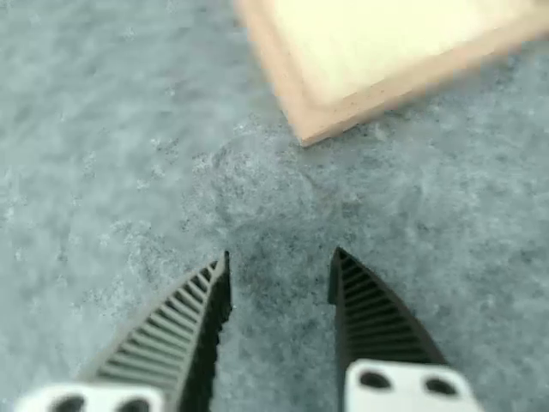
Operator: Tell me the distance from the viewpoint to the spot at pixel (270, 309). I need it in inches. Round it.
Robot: About 5 inches
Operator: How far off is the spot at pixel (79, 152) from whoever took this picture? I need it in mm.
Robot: About 159 millimeters
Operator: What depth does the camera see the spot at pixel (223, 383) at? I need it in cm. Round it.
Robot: About 13 centimeters
